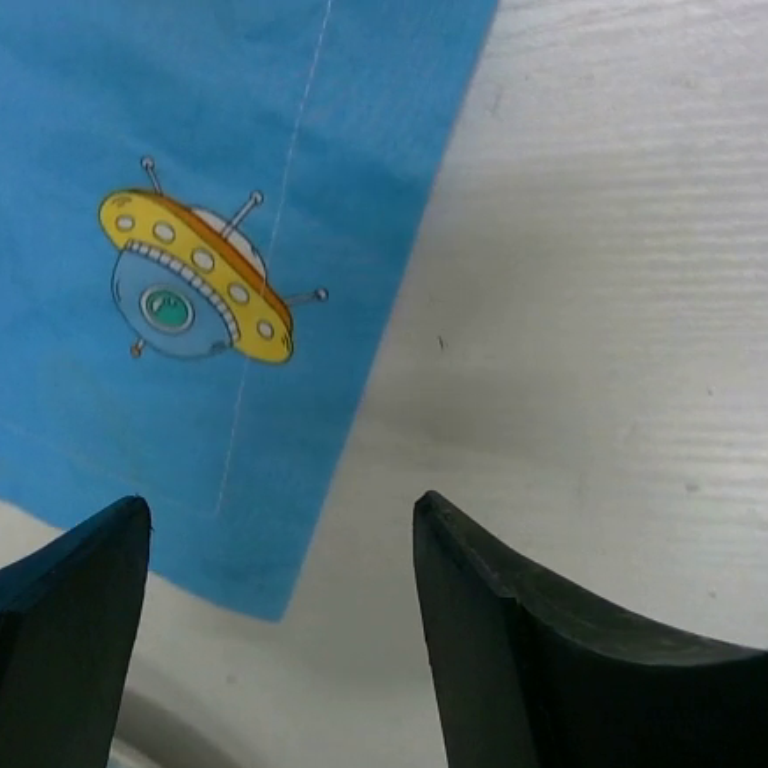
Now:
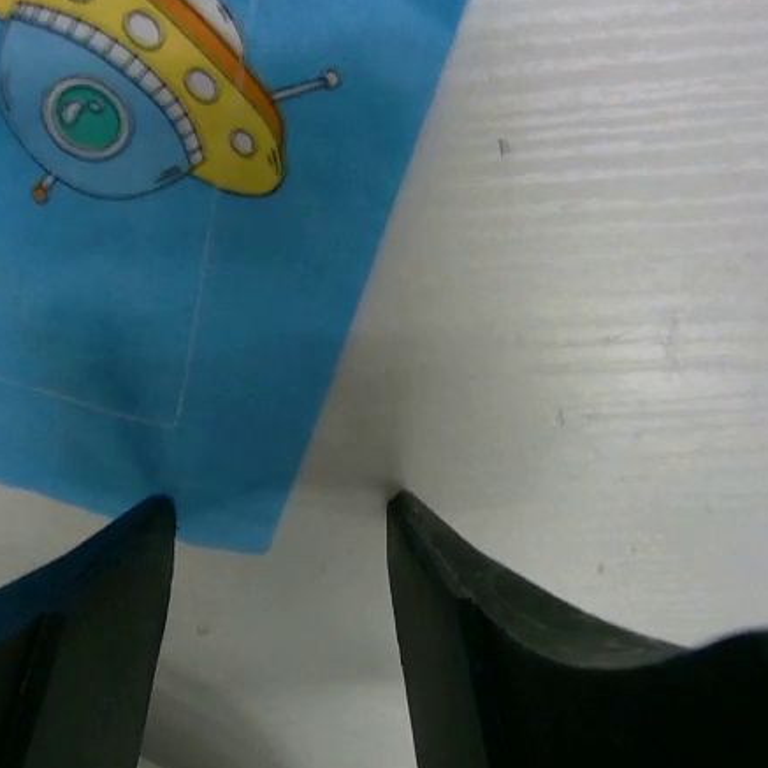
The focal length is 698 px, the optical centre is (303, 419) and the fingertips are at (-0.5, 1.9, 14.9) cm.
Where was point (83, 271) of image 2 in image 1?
[160, 403]
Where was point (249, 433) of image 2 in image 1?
[267, 528]
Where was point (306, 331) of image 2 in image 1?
[308, 458]
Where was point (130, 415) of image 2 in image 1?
[184, 505]
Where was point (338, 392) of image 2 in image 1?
[330, 508]
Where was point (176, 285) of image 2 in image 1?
[220, 418]
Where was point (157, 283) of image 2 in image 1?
[207, 415]
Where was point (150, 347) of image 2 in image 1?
[201, 458]
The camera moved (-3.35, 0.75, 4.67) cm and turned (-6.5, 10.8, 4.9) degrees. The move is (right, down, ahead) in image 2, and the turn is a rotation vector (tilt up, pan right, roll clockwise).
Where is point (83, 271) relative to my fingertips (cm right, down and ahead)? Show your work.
In image 1: (160, 403)
Lens distortion: small
With the camera's turn undone = (160, 403) rotated by (6.5, -10.8, -4.9) degrees = (9, 339)
Shift in x = 9 - 83 = -74 px
Pixels from centre = 9 - 303 = -294 px
Depth = (focal length · move right - pixels from centre · move ahead) / shift = (698 · (-3.35) - (-294) · 4.67) / (-74) = (-2338.3 - (-1372.98)) / (-74) = -965.32 / (-74) = 13.0 cm
Right of the camera = (x - centre x) · depth / focal length = (83 - 303) · 13.0 / 698 = -4.1 cm
Down from the camera = (y - centre y) · depth / focal length = (271 - 419) · 13.0 / 698 = -2.8 cm
Offset = (right, down, depth) - fingertips = (-4.1, -2.8, 13.0) - (-0.5, 1.9, 14.9) = (-3.6, -4.7, -1.9) cm
Between the fingers? no
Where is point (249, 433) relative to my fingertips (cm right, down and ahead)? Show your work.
In image 1: (267, 528)
Lens distortion: small
With the camera's turn undone = (267, 528) rotated by (6.5, -10.8, -4.9) degrees = (140, 458)
Shift in x = 140 - 249 = -109 px
Pixels from centre = 140 - 303 = -163 px
Depth = (focal length · move right - pixels from centre · move ahead) / shift = (698 · (-3.35) - (-163) · 4.67) / (-109) = (-2338.3 - (-761.21)) / (-109) = -1577.09 / (-109) = 14.5 cm
Right of the camera = (x - centre x) · depth / focal length = (249 - 303) · 14.5 / 698 = -1.1 cm
Down from the camera = (y - centre y) · depth / focal length = (433 - 419) · 14.5 / 698 = 0.3 cm
Offset = (right, down, depth) - fingertips = (-1.1, 0.3, 14.5) - (-0.5, 1.9, 14.9) = (-0.6, -1.6, -0.4) cm
Between the fingers? maybe
